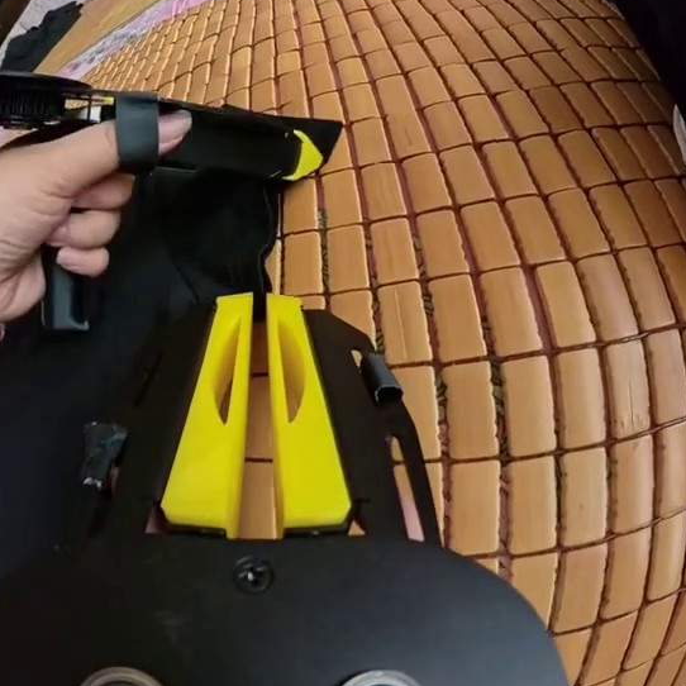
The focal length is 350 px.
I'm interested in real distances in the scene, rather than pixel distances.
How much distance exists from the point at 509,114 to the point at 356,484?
0.630 feet

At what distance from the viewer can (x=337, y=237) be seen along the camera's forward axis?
0.531ft

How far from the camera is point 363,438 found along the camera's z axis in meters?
0.077

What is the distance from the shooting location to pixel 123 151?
0.097m

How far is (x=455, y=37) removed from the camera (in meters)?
0.181

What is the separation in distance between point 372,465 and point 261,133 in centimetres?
14.6

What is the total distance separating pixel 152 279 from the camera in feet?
0.580

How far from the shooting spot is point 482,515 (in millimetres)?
119

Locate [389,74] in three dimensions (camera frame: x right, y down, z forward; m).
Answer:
(0.039, -0.165, 0.185)

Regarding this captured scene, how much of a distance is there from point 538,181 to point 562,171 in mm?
15

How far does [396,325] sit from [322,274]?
0.042 meters

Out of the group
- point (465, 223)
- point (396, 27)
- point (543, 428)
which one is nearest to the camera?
point (543, 428)

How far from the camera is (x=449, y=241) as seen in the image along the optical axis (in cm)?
14.9

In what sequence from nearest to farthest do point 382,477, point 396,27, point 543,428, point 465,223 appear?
point 382,477 → point 543,428 → point 465,223 → point 396,27

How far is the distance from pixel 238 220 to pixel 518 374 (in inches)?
5.87

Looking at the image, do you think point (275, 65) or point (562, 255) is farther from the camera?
point (275, 65)

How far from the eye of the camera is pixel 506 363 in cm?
13.0

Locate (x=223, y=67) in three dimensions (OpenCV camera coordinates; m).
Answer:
(-0.090, -0.232, 0.229)

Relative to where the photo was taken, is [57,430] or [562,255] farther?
[57,430]

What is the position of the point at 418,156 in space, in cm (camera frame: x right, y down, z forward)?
(4.2, -9.2, 16.5)

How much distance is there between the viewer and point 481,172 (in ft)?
0.505

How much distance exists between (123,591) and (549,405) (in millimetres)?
136

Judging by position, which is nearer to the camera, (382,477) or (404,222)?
(382,477)
